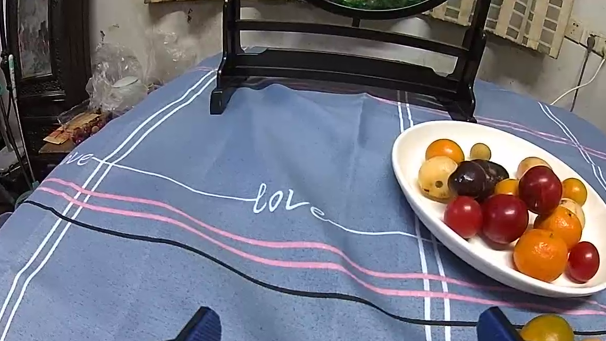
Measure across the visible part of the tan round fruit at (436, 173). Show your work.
Physical span ~ 3.8 cm
Opposite edges: (432, 198), (440, 155)
Span in pixels = sqrt((440 - 432)**2 + (198 - 155)**2) = 44 px
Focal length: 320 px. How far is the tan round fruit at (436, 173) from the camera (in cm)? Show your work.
Depth = focal length * physical span / span in pixels = 320 * 3.8 / 44 = 27.6 cm
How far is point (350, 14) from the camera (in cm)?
36.4
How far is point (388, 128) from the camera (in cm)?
38.1
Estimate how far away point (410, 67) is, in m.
0.415
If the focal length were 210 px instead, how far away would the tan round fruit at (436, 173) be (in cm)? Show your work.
Depth = focal length * physical span / span in pixels = 210 * 3.8 / 44 = 18.1 cm
